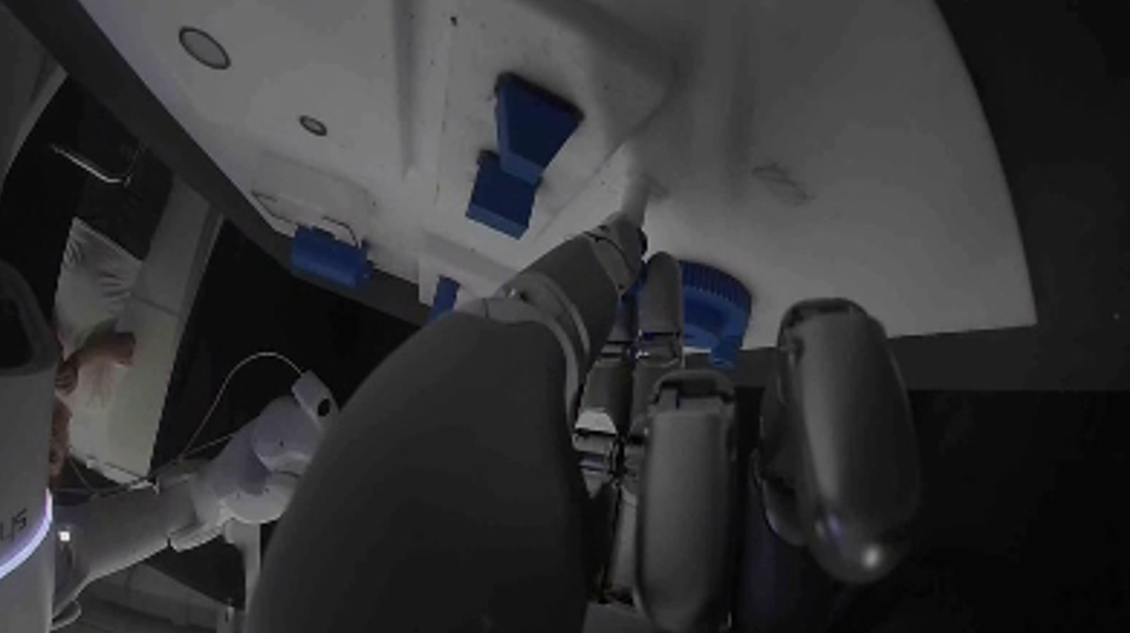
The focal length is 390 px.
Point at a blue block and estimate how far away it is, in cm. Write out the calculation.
Position in the image: (501, 200)
Endpoints: (475, 188), (534, 203)
Size in the image = sqrt((534 - 475)^2 + (203 - 188)^2) = 61 px
Actual size: about 1.9 cm
Distance = focal length * actual size / size in the image = 390 * 1.9 / 61 = 12.1 cm
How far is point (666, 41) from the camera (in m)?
0.071
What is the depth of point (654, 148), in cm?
10.4
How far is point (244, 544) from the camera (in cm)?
121.0
